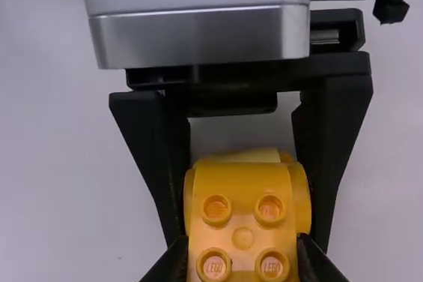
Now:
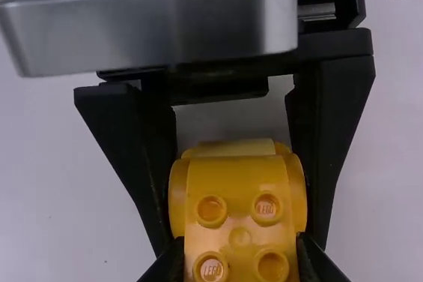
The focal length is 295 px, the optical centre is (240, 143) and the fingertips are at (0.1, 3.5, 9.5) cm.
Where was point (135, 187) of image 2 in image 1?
[155, 184]
